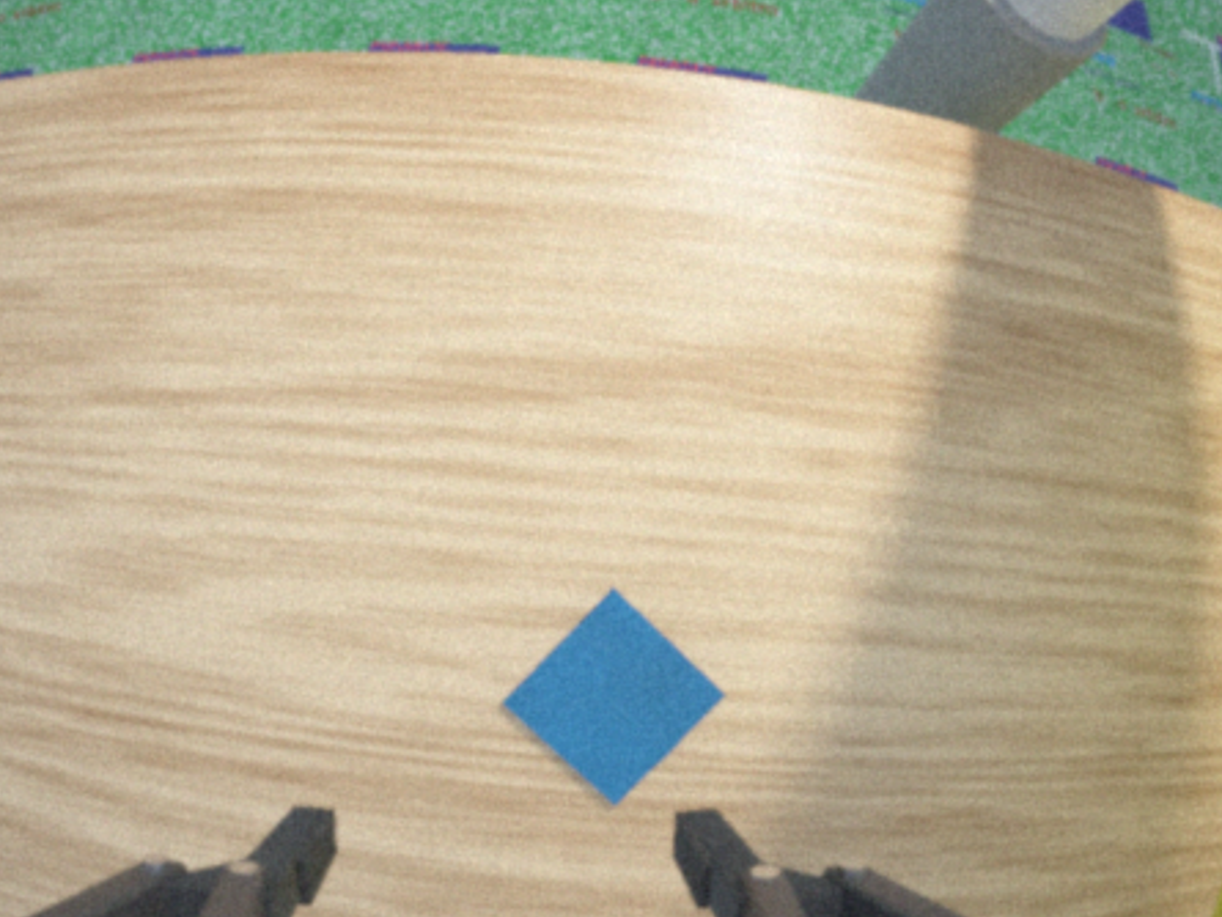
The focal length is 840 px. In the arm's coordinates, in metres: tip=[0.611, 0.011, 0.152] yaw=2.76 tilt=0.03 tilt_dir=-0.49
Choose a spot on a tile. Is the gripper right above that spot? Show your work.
Tile: at (613, 695)
Going straight down, the gripper lands at: (520, 657)
Offset right in the picture ~ 0.040 m
Offset up in the picture ~ -0.016 m
Picture right, in the arm's axes = (cos(yaw), sin(yaw)) = (cos(2.76), sin(2.76)) = (-0.928, 0.372)
Picture up, in the arm's axes = (-sin(yaw), cos(yaw)) = (-0.372, -0.928)
Move = offset right * picture right + offset up * picture up = 0.040 * (-0.928, 0.372) + (-0.016) * (-0.372, -0.928) = (-0.031, 0.030) m
Target = tip + move = (0.611, 0.011) + (-0.031, 0.030) = (0.580, 0.041) m
Distance to move = sqrt((-0.031)**2 + 0.030**2) = 0.043 m
Lined up (within 0.02 m)? 0.043 >= 0.02, so no
